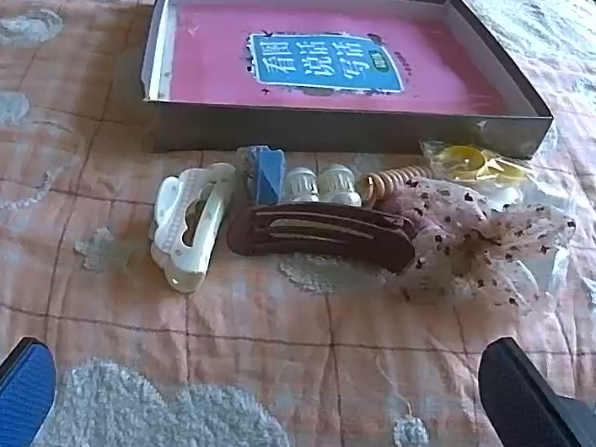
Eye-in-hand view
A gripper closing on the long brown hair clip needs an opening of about 31 millimetres.
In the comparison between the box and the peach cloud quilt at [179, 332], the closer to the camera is the peach cloud quilt.
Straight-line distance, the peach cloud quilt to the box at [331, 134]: 165 millimetres.
